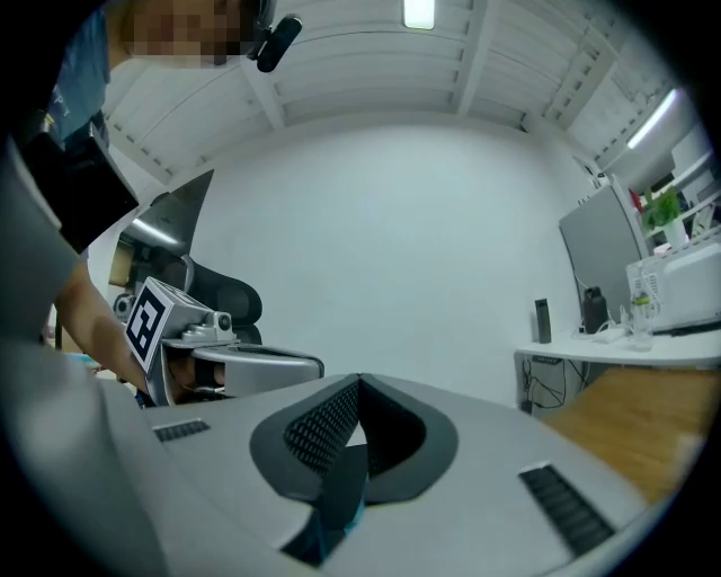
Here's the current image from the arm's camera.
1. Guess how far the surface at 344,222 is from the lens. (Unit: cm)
around 87.8 centimetres
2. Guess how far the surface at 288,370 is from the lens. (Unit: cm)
around 11.3 centimetres
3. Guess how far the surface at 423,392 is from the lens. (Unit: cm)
around 7.7 centimetres
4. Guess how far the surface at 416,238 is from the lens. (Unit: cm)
around 82.2 centimetres
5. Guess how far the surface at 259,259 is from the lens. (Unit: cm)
around 88.6 centimetres
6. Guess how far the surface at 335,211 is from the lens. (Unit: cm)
around 89.9 centimetres
